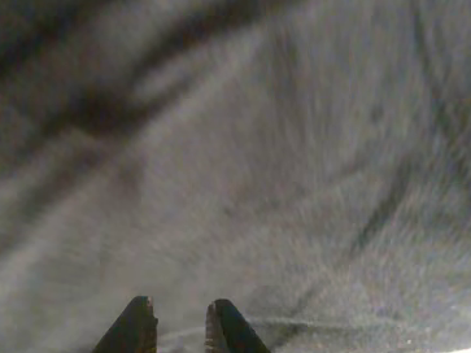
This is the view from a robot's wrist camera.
Q: Along the direction of approach, how far does the dark fabric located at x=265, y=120 lie ahead of the tips in mm?
A: 44mm
Q: what in-plane offset gets the end effector aligned with the dark fabric in the wrist cam view
Answer in mm.
A: right 25mm, up 32mm
